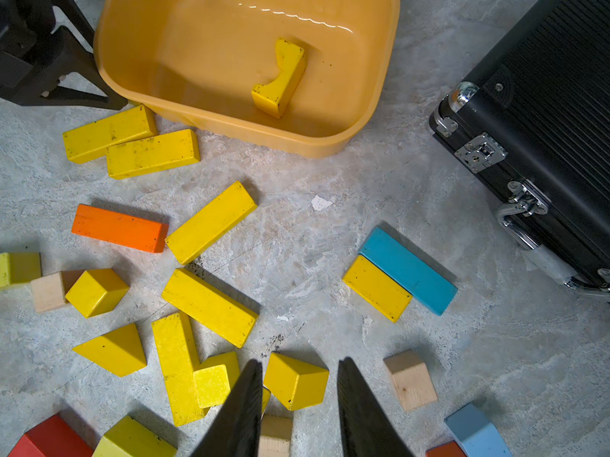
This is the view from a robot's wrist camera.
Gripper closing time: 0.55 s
Quick one: depth of the yellow block at <296, 382>? Answer: 8.6 inches
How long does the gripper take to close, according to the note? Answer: 0.55 seconds
Could you estimate how far the tub at <321, 145> is from the camera? Answer: 7.8 inches
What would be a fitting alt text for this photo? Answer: Colourful toy blocks lie scattered on a grey surface near a plastic container and a black case.
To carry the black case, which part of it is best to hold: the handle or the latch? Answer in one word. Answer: Handle
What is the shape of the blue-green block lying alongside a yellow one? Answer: It is a long rectangular block.
